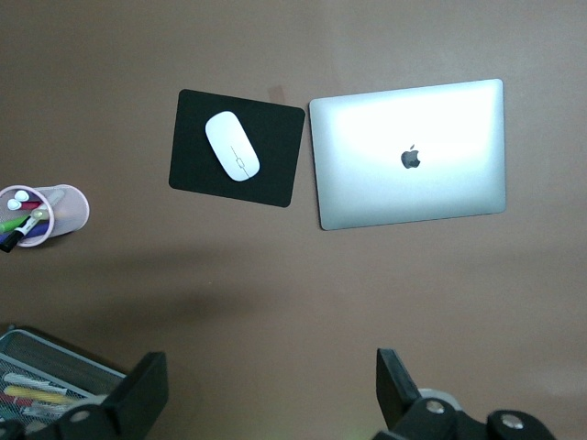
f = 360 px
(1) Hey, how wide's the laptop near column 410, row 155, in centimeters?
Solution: 20.9 cm.
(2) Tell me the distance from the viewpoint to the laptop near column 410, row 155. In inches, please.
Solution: 22.4 in.
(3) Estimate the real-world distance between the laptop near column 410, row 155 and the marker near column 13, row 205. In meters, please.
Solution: 0.592 m.
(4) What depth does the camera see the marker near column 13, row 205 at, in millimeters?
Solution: 495 mm.
